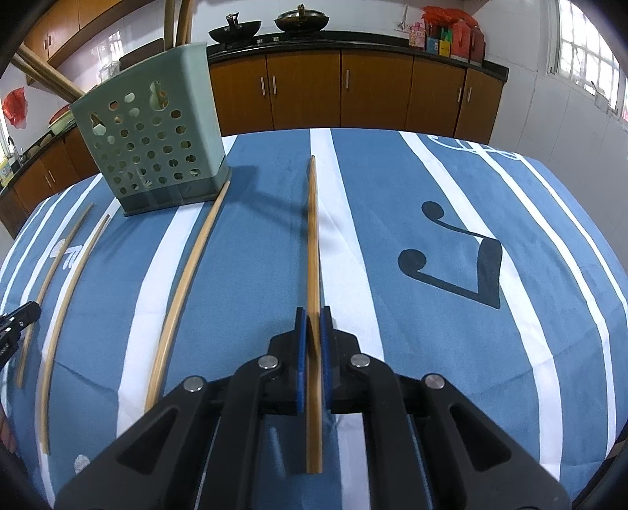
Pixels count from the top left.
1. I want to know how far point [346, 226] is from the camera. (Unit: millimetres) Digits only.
179
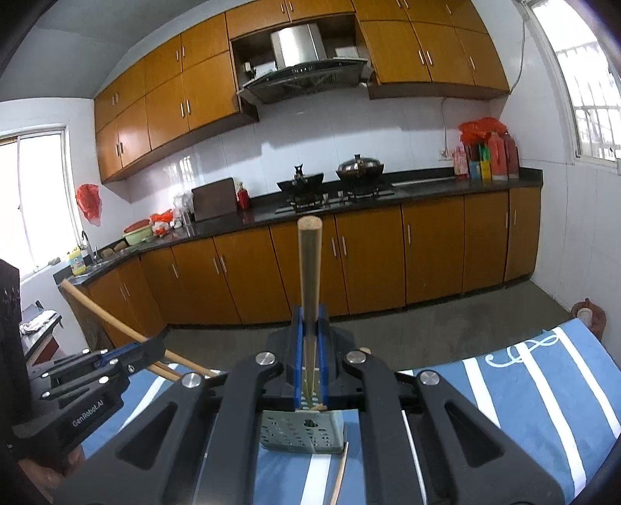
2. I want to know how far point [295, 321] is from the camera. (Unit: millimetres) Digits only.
104
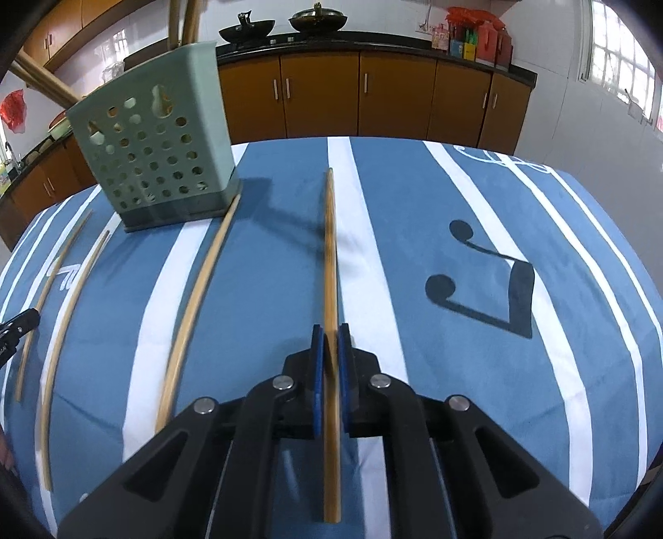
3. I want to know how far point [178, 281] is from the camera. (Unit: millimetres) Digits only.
155
